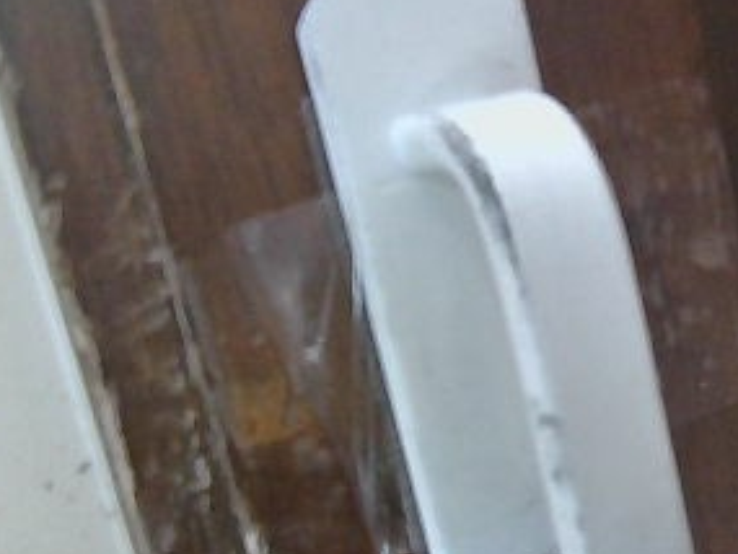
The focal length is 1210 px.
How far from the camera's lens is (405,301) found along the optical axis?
0.156 metres

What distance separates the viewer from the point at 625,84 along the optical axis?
0.172 m

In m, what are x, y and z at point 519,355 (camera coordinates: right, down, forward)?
(0.017, 0.009, 0.134)

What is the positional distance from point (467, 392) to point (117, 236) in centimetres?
4.7

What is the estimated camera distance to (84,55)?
15.4cm

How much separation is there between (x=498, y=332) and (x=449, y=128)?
0.028 meters

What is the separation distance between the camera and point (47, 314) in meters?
0.158

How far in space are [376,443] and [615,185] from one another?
0.050 meters

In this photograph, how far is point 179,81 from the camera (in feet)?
0.514

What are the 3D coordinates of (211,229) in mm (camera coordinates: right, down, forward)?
(-19, -6, 158)

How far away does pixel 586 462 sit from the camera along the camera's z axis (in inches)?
5.22

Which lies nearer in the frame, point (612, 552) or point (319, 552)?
point (612, 552)

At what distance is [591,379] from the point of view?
0.436 ft

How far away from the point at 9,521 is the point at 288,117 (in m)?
0.061

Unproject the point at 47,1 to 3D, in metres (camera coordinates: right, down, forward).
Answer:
(-0.037, -0.033, 0.153)

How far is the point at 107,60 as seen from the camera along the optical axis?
6.10 inches

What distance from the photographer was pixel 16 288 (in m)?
0.157

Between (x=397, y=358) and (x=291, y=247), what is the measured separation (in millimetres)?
20

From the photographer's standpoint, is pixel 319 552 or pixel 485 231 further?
pixel 319 552

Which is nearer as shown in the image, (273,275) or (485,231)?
(485,231)
